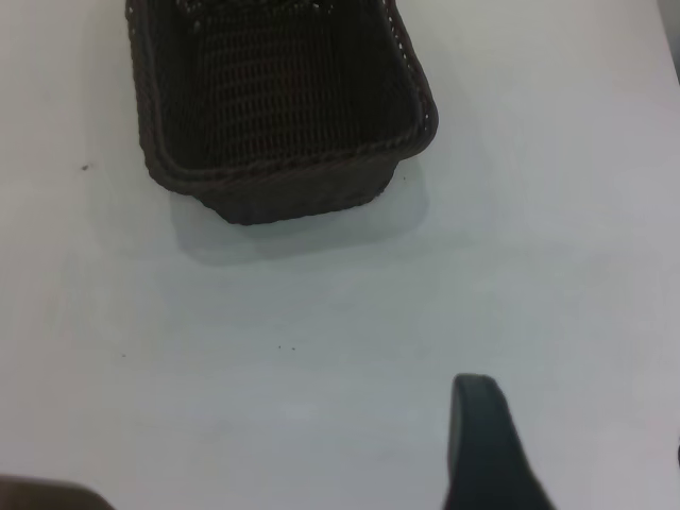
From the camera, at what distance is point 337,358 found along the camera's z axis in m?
0.456

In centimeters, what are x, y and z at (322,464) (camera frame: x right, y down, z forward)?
(-0.8, 13.2, 41.9)

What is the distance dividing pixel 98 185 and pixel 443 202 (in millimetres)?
280

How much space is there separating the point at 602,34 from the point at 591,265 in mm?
270

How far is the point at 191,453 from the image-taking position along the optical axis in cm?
42.0

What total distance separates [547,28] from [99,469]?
556 millimetres

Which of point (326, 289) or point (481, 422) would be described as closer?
point (481, 422)

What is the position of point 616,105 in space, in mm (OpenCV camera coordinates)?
(255, -140, 590)

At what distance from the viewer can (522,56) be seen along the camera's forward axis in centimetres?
61.8

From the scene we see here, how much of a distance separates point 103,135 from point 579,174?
40.3 cm

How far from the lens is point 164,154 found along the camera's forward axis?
41.2 centimetres

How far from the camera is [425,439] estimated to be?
429 millimetres

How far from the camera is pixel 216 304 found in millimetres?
474

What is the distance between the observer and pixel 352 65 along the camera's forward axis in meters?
0.563

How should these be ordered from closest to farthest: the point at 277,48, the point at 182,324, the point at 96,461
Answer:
the point at 96,461 → the point at 182,324 → the point at 277,48

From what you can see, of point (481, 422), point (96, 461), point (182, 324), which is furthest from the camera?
point (182, 324)

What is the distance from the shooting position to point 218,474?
414 millimetres

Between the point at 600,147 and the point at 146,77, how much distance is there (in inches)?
14.95

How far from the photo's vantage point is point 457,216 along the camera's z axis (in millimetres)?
523

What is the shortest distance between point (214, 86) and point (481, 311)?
302 mm

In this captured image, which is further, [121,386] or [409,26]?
[409,26]

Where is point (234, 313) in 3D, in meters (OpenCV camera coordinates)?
(-0.073, 0.039, 0.471)

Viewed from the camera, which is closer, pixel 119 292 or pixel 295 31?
pixel 119 292
